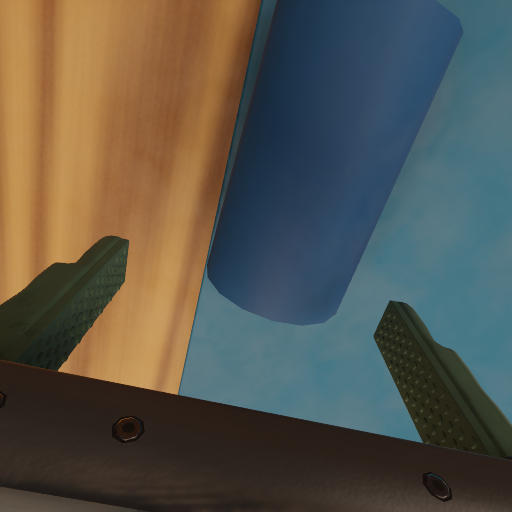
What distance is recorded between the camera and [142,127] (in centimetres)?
22.3

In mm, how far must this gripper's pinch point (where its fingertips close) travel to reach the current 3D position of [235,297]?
28

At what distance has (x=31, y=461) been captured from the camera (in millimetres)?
47

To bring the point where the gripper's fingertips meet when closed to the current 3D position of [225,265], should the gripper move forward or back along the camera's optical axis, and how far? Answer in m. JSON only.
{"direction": "forward", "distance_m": 0.026}

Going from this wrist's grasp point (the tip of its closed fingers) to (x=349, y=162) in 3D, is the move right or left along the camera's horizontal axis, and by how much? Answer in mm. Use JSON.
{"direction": "right", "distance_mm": 37}

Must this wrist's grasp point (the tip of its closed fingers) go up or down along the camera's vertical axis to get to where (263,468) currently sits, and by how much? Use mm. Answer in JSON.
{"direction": "down", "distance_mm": 17}

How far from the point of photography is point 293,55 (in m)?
0.139

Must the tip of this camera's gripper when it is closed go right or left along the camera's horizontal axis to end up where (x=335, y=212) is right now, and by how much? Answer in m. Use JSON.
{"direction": "right", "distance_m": 0.033}

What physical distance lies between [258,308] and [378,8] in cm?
12.8

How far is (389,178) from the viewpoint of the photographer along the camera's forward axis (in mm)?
158

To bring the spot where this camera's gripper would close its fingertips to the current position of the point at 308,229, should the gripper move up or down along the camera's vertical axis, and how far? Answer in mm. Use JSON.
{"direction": "up", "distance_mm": 26}

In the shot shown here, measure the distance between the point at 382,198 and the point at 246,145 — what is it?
6.7 centimetres

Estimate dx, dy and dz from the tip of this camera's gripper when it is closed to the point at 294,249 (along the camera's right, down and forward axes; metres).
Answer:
(0.016, -0.018, 0.007)

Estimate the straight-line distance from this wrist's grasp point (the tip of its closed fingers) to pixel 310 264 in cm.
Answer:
2.9

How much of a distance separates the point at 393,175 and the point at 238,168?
71mm

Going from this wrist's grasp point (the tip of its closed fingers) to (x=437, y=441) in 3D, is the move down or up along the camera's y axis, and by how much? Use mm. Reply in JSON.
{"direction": "down", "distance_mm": 39}

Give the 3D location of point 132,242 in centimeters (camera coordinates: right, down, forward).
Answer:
(-8.8, -1.0, 25.4)

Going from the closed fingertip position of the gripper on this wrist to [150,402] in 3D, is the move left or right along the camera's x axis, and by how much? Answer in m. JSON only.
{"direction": "left", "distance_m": 0.018}

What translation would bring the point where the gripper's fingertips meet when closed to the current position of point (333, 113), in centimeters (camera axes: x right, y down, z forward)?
(2.9, -6.9, -1.5)

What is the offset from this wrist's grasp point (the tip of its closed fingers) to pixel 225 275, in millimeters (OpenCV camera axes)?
(-16, -5, 27)
